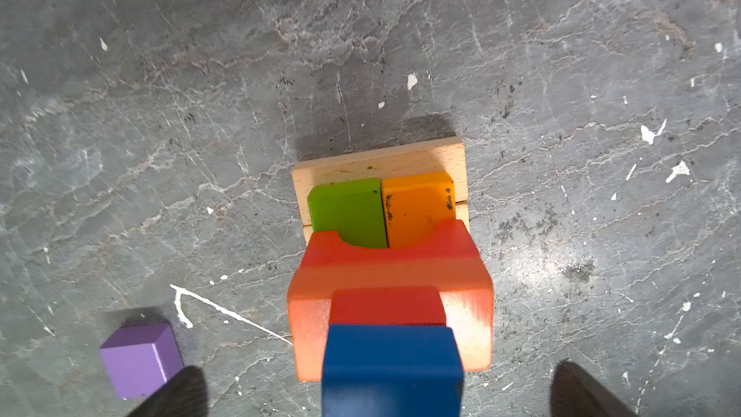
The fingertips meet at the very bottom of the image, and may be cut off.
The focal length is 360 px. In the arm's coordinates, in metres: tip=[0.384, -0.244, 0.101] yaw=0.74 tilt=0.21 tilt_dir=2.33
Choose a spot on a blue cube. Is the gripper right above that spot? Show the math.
Blue cube: at (390, 403)
Going straight down, the gripper lands at: (376, 392)
Error right in the image ≈ 0.003 m
Error up in the image ≈ 0.012 m (as if seen from straight overhead; perspective puts the point's pixel below the landing spot)
Image right, in the arm's axes = (cos(yaw), sin(yaw)) = (cos(0.74), sin(0.74)) = (0.738, 0.674)
Image up, in the arm's axes = (-sin(yaw), cos(yaw)) = (-0.674, 0.738)
Move = error right * image right + error up * image up = 0.003 * (0.738, 0.674) + 0.012 * (-0.674, 0.738) = (-0.006, 0.011) m
Goal = tip + move = (0.384, -0.244) + (-0.006, 0.011) = (0.378, -0.233) m
Length of the move = sqrt((-0.006)^2 + 0.011^2) = 0.013 m
Lined up (within 0.02 m)? 0.013 < 0.02, so yes
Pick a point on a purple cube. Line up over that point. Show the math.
Purple cube: at (142, 361)
Going straight down, the gripper lands at: (376, 392)
Error right in the image ≈ -0.118 m
Error up in the image ≈ -0.053 m (as if seen from straight overhead; perspective puts the point's pixel above the landing spot)
Image right, in the arm's axes = (cos(yaw), sin(yaw)) = (cos(0.74), sin(0.74)) = (0.738, 0.674)
Image up, in the arm's axes = (-sin(yaw), cos(yaw)) = (-0.674, 0.738)
Move = error right * image right + error up * image up = -0.118 * (0.738, 0.674) + (-0.053) * (-0.674, 0.738) = (-0.051, -0.119) m
Goal = tip + move = (0.384, -0.244) + (-0.051, -0.119) = (0.333, -0.363) m
Length of the move = sqrt((-0.051)^2 + (-0.119)^2) = 0.129 m
Lined up before the move (within 0.02 m)? 0.129 >= 0.02, so no
